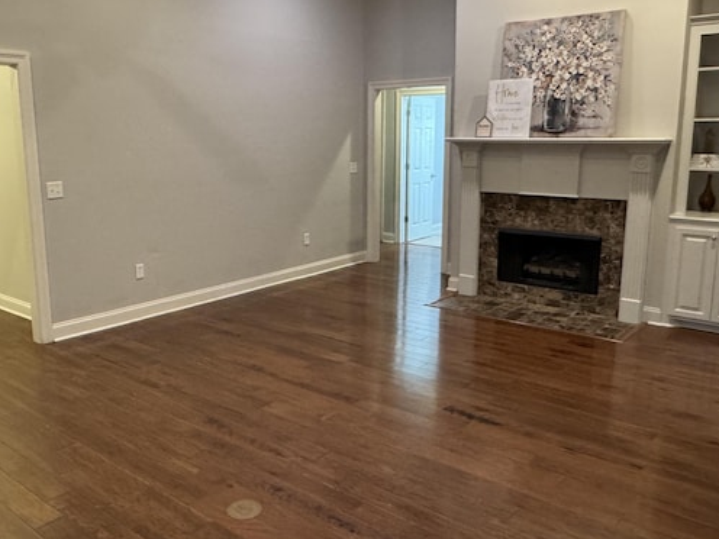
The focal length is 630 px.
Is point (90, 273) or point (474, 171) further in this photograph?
point (474, 171)

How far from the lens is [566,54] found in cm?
517

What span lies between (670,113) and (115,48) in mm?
4286

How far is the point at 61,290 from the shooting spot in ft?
15.4

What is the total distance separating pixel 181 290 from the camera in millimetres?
5600

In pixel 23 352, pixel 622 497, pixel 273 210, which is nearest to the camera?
pixel 622 497

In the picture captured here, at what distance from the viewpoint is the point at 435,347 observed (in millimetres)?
4645

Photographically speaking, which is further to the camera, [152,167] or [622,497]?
[152,167]

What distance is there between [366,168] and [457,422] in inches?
177

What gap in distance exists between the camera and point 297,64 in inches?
252

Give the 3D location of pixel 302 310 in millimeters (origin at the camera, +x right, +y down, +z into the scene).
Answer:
(-513, 364, 5575)

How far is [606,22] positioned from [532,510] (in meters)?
3.90

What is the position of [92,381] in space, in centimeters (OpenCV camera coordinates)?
(-171, 71, 394)

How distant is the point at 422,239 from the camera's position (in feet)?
30.0

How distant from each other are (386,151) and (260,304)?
3763 mm

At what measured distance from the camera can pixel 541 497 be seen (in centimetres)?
278

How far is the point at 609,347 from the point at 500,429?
1695mm

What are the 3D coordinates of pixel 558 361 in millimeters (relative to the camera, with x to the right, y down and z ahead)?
(1344, 620, 4373)

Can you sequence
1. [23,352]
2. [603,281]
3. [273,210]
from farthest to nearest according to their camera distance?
[273,210], [603,281], [23,352]

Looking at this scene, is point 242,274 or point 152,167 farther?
point 242,274

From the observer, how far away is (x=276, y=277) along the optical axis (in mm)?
6532

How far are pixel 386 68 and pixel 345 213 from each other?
1699mm

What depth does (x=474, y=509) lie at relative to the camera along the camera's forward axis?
268cm
